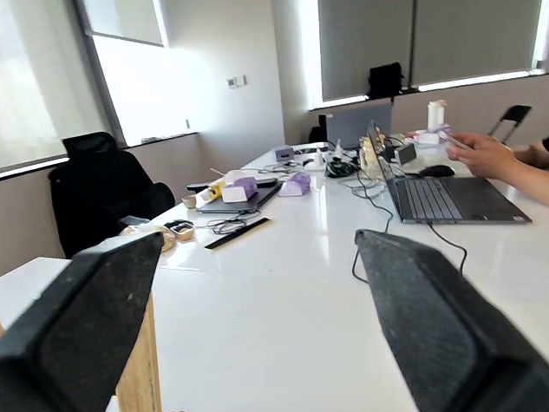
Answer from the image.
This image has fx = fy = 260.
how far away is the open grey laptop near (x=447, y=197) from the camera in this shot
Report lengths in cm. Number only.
72.5
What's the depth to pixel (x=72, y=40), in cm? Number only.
162.5
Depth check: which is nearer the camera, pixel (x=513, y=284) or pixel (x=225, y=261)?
pixel (x=513, y=284)
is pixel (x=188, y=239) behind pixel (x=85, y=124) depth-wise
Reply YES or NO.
NO.
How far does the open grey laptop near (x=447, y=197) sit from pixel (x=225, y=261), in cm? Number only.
61.0
